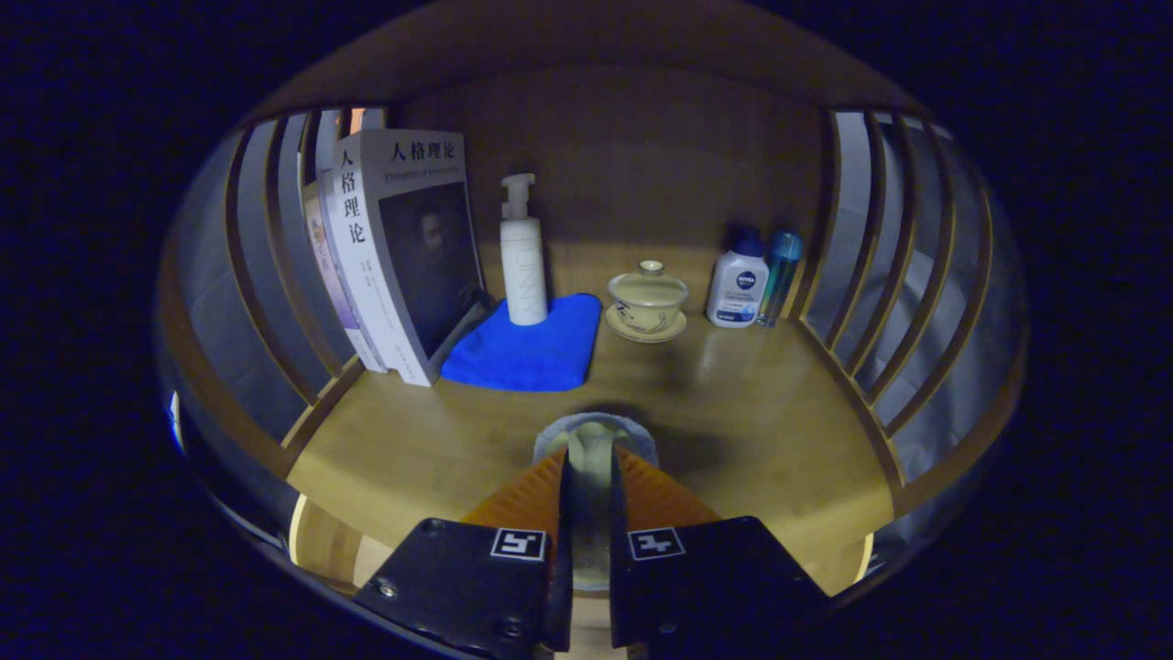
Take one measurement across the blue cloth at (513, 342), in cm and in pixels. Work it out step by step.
True size ~ 12.7 cm
Edge pixels: (458, 342), (593, 342)
Apparent size = 593 - 458 = 135 px
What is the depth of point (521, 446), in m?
0.189
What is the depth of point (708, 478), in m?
0.162
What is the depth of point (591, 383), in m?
0.248
